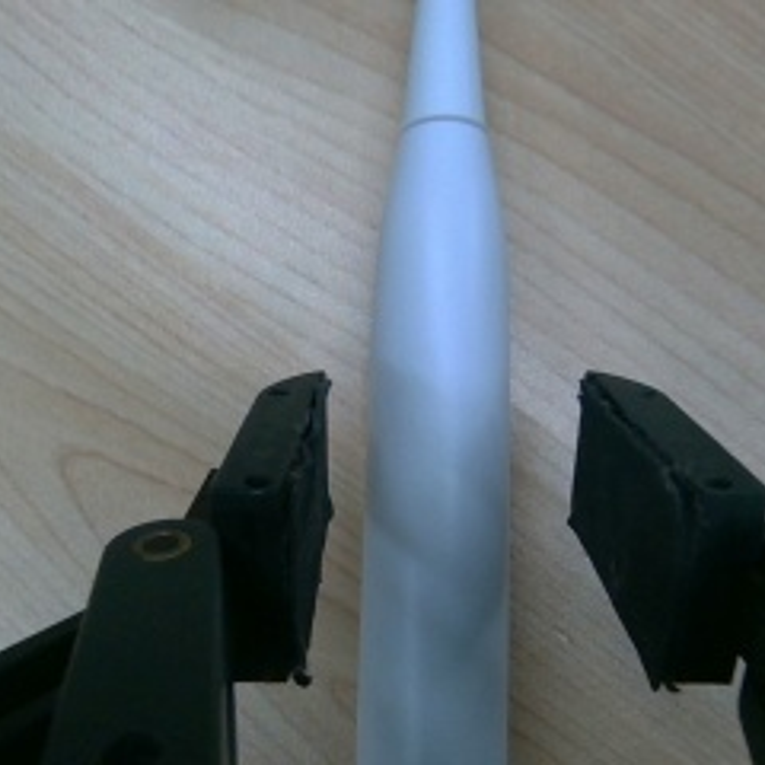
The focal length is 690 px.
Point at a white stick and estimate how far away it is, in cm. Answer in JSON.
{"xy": [435, 556], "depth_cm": 11.0}
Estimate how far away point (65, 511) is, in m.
0.133
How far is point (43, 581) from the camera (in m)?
0.131
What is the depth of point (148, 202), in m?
0.139
